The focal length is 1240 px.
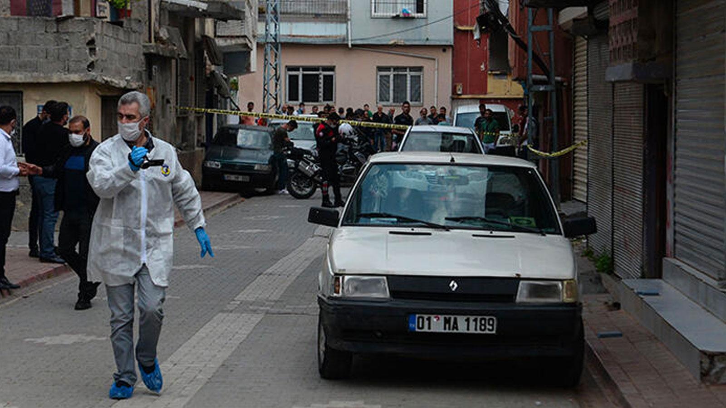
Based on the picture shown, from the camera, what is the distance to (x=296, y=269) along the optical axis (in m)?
15.1

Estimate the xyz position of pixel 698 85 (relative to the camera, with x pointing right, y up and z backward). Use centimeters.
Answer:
(279, 98, -1034)

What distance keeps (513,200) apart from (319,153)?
17.2 metres

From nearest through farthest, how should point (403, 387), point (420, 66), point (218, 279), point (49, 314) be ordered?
point (403, 387) < point (49, 314) < point (218, 279) < point (420, 66)

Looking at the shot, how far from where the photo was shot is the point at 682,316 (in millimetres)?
9539

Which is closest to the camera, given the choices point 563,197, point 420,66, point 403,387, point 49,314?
point 403,387

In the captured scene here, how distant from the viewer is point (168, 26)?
2816 cm

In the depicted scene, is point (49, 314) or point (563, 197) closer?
point (49, 314)

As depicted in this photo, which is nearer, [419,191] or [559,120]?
[419,191]

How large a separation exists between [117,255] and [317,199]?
20838mm

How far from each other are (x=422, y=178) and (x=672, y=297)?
2.61 metres

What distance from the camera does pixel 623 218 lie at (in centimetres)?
1367

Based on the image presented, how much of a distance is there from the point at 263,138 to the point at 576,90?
9.41 meters

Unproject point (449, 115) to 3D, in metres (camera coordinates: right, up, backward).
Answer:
(3.35, 3.40, -47.81)

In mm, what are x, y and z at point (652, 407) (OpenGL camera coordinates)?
(1783, -1255, -7641)

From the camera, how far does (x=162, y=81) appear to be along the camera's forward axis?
27.2m

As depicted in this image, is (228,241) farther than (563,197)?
No

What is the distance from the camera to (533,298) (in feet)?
26.3

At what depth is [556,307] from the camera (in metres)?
8.00

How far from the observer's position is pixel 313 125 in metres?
35.0

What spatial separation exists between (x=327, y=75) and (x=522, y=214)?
4130 centimetres

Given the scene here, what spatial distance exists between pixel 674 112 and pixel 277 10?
110 ft

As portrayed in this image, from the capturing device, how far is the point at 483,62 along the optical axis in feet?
159
